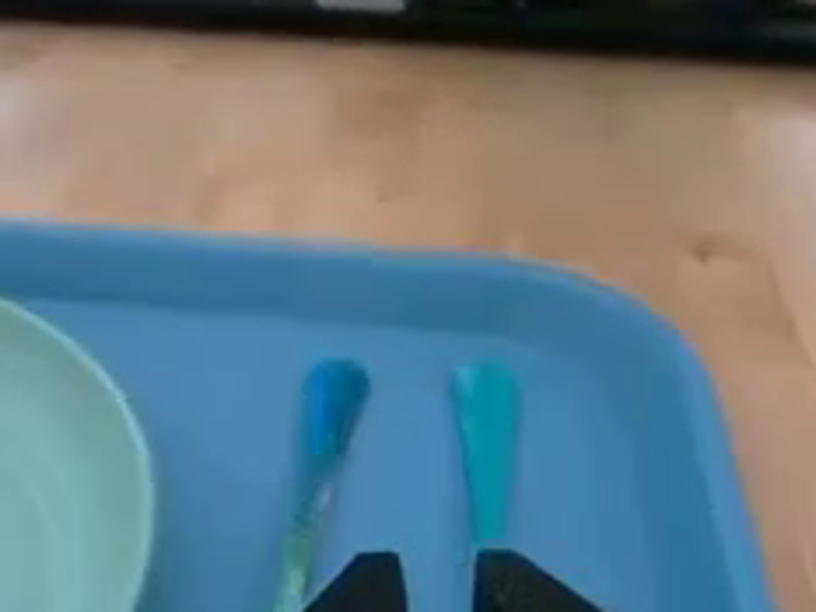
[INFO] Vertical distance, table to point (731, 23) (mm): 17
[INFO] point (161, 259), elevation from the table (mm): 19
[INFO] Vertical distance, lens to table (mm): 212
